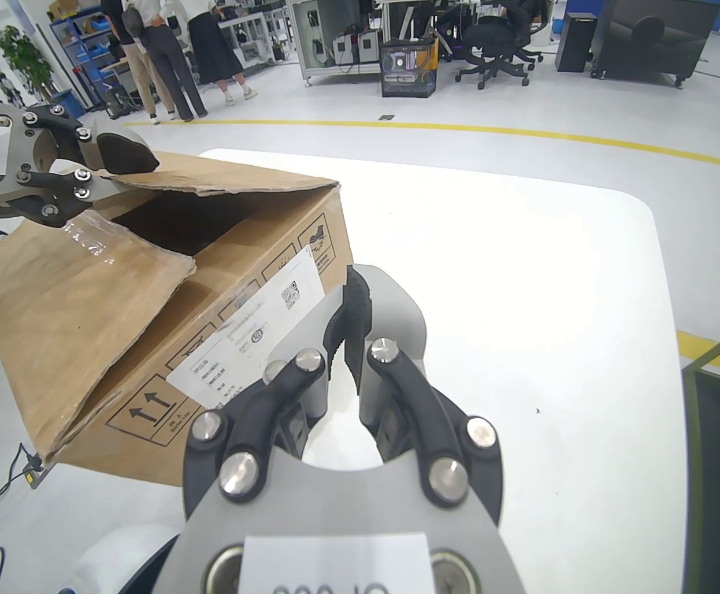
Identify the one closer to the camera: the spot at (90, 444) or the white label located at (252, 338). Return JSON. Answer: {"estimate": "spot at (90, 444)"}
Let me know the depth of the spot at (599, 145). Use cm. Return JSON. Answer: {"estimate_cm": 164}
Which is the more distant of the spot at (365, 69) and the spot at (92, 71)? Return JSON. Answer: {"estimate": "spot at (92, 71)"}
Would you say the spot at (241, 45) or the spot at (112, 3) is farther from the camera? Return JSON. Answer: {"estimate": "spot at (241, 45)"}
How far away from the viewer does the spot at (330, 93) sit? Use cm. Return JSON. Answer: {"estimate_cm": 288}
